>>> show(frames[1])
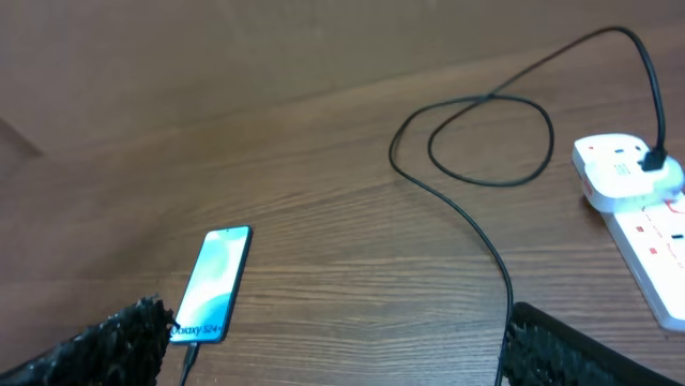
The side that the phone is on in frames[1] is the left.
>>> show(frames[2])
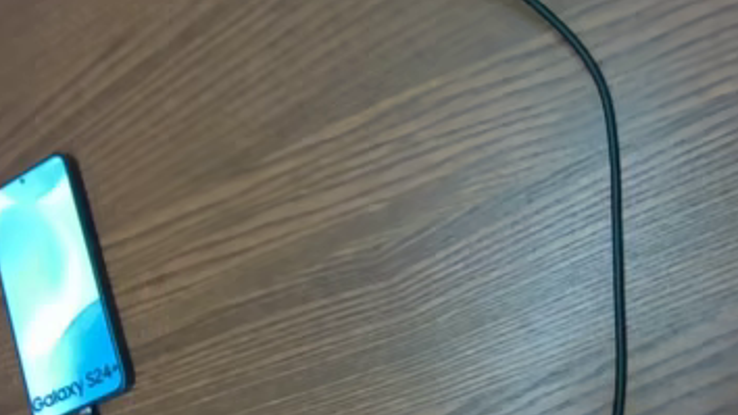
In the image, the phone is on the left.
